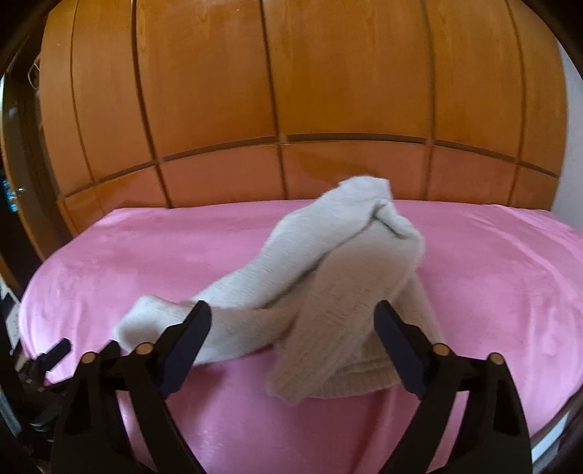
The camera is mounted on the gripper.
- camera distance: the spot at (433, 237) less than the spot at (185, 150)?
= yes
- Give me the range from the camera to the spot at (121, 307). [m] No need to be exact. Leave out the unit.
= 0.31
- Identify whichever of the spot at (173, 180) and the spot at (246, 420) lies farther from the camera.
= spot at (173, 180)
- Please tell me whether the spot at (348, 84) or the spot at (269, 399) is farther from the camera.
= spot at (348, 84)
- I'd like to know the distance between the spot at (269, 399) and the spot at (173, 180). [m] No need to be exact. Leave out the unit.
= 0.65
